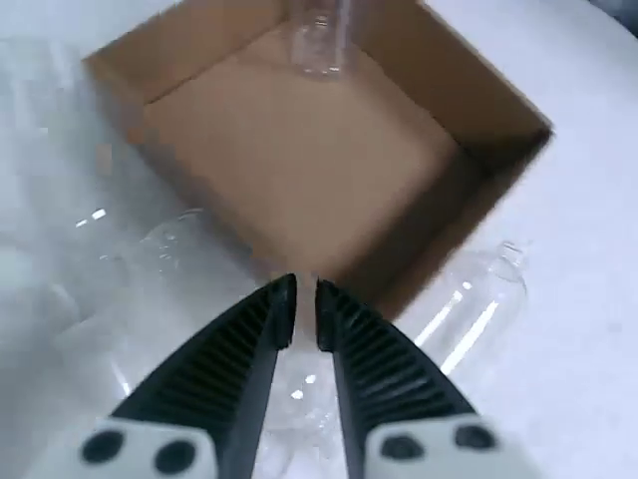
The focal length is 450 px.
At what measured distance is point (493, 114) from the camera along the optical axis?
29.2 centimetres

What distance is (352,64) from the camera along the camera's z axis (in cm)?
33.4

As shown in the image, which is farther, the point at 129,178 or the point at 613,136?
the point at 613,136

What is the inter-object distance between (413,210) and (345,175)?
5.2cm

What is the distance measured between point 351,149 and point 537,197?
0.457 feet

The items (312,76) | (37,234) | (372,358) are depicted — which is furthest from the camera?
(312,76)

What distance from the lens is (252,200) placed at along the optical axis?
28.2cm

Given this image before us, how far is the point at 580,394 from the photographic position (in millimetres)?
275

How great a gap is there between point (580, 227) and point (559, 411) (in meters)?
0.131

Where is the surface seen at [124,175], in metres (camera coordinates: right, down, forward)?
(-0.119, -0.037, 0.262)

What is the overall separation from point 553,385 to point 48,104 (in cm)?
34.3

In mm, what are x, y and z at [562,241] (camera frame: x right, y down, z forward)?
(163, 2, 314)

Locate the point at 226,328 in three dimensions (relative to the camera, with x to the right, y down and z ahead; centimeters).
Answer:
(-2.6, 2.2, 11.3)

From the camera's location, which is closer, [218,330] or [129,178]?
[218,330]

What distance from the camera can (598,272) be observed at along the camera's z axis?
0.312 meters

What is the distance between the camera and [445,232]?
29.3cm

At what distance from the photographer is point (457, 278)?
0.285 metres

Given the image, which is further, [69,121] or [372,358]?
[69,121]

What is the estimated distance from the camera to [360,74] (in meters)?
0.332

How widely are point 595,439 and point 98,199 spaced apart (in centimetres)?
32.2

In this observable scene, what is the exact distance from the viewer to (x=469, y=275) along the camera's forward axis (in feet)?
0.944

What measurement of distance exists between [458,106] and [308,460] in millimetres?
242

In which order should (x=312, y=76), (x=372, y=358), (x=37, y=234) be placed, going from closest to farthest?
(x=372, y=358) → (x=37, y=234) → (x=312, y=76)
